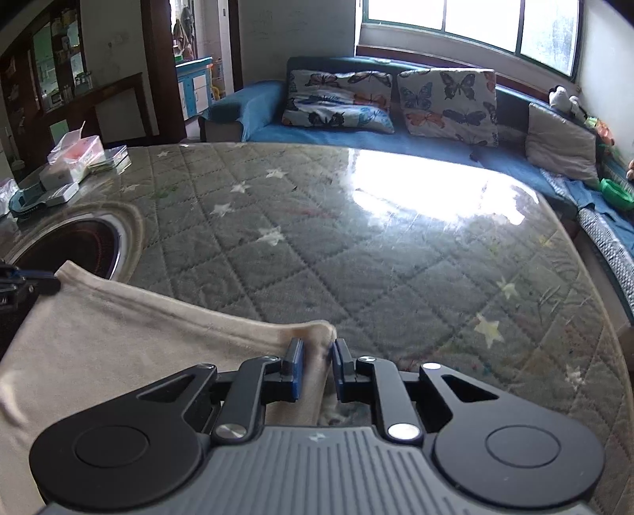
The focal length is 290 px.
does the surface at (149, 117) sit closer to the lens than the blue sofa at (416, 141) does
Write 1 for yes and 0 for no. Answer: 0
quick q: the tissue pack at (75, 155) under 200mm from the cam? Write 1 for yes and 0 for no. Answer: 0
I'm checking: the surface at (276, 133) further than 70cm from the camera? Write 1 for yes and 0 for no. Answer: 1
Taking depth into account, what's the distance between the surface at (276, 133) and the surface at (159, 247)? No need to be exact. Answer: 126cm
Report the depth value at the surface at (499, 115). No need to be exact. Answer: 139cm
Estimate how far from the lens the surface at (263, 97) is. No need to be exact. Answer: 131cm
